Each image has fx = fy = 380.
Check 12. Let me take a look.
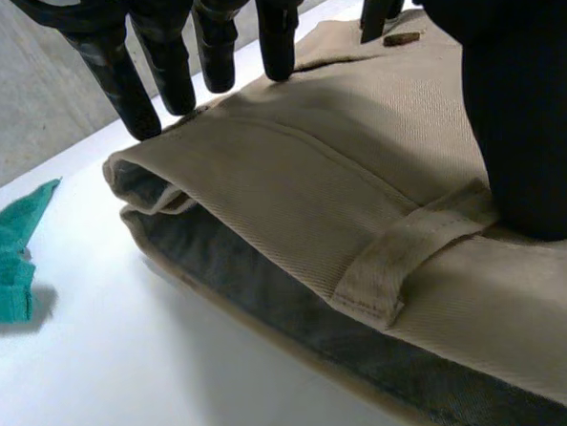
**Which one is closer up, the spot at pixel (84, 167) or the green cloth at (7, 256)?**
The closer one is the green cloth at (7, 256).

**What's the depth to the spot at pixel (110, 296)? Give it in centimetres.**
The camera is 19 cm from the spot at pixel (110, 296).

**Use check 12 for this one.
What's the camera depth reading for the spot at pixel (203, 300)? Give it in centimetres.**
That's 16 cm.

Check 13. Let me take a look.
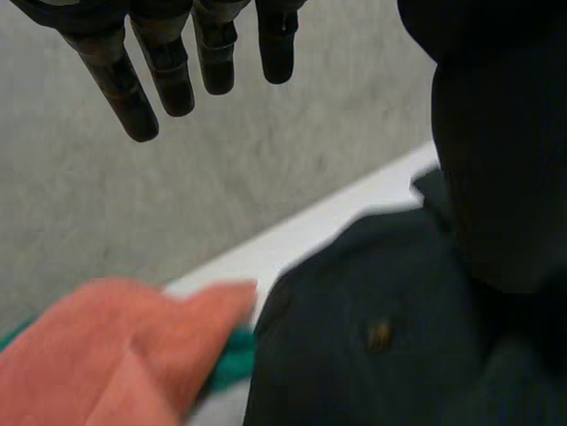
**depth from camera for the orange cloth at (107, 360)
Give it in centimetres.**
About 32 cm.

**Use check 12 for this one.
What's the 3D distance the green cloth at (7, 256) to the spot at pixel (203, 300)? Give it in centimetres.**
Best guess: 13 cm.

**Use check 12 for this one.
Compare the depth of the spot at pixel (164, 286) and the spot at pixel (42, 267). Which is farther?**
Probably the spot at pixel (42, 267).

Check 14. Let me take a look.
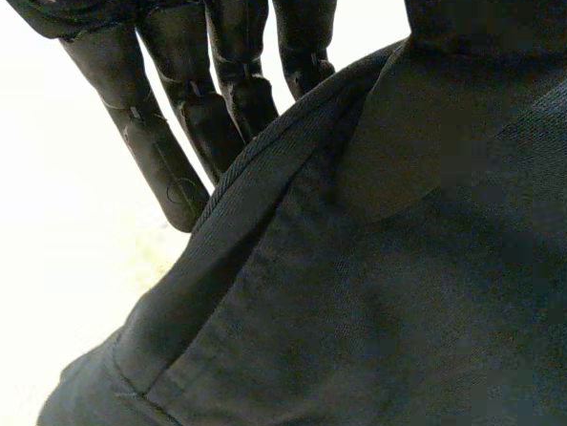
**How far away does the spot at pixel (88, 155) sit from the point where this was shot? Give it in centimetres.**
Maybe 63 cm.

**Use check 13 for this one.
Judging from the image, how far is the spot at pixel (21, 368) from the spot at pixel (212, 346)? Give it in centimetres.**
~16 cm

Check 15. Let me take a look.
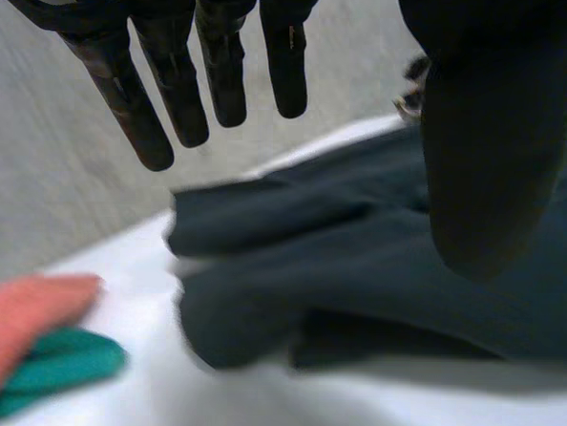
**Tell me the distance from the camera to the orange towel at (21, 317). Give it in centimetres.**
Roughly 26 cm.

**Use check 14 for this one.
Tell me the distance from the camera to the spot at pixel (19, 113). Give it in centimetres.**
I'd say 62 cm.

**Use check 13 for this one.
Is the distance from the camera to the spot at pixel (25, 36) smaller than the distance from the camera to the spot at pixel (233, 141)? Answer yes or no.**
Yes.

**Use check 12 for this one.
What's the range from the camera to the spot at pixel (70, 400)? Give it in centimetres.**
The depth is 14 cm.

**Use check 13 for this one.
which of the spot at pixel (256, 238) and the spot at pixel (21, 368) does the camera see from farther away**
The spot at pixel (256, 238) is further.

